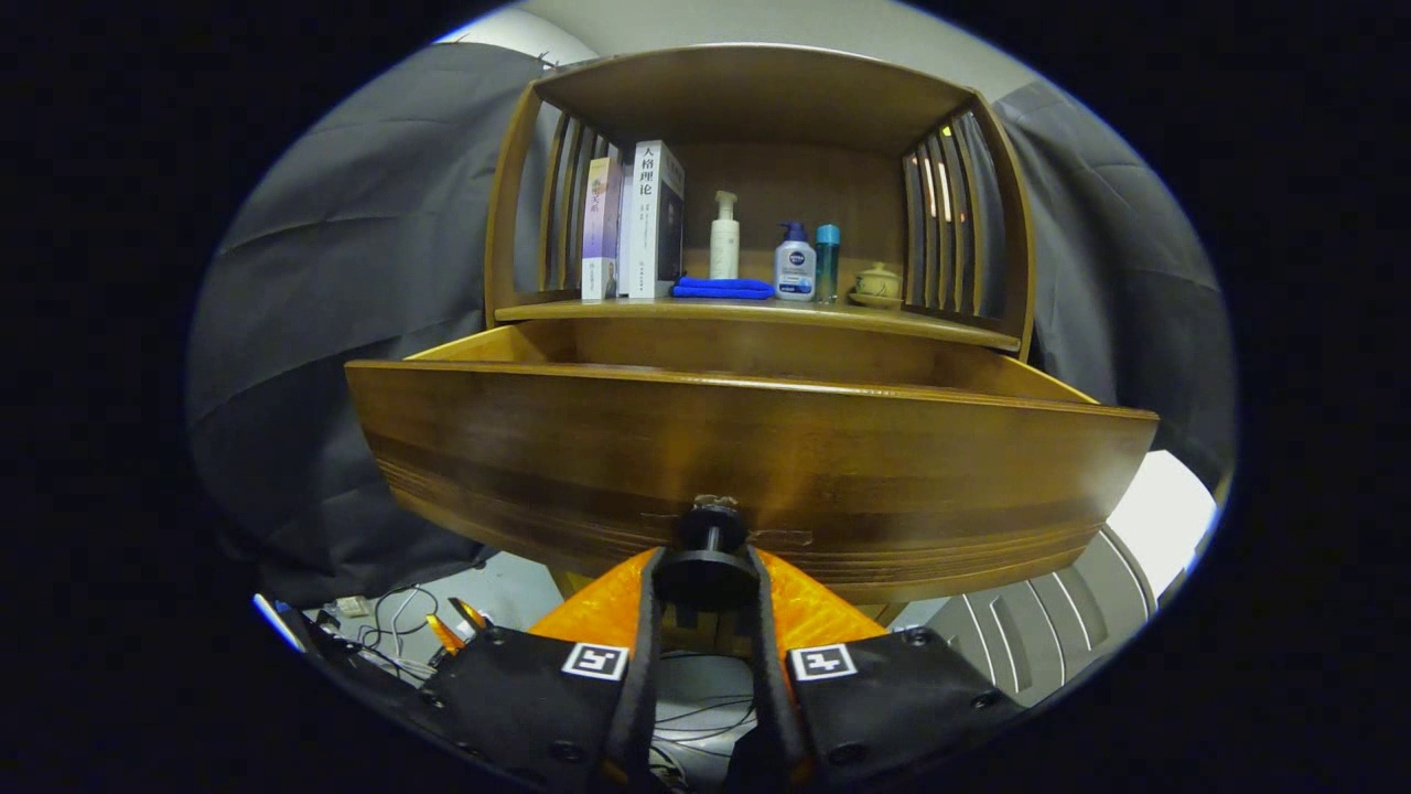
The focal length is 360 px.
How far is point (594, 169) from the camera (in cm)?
34.9
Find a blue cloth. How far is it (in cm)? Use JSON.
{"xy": [722, 288], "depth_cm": 44.2}
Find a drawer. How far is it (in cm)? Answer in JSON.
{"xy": [750, 462], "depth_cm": 13.9}
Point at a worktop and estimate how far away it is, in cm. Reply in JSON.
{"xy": [761, 314], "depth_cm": 28.3}
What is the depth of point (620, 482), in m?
0.149
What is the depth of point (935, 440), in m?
0.127
